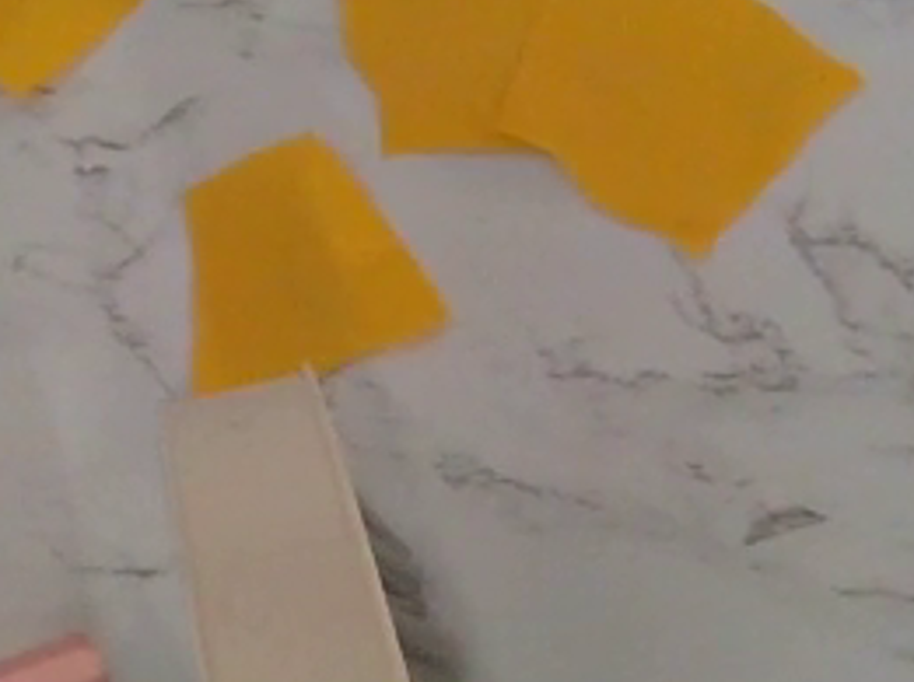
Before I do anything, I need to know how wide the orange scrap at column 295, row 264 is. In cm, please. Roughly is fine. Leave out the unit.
4
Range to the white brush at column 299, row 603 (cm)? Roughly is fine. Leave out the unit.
15
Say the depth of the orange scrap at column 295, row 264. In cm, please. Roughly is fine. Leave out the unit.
28
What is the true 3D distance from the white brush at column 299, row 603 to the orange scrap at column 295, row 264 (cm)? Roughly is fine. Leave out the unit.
13
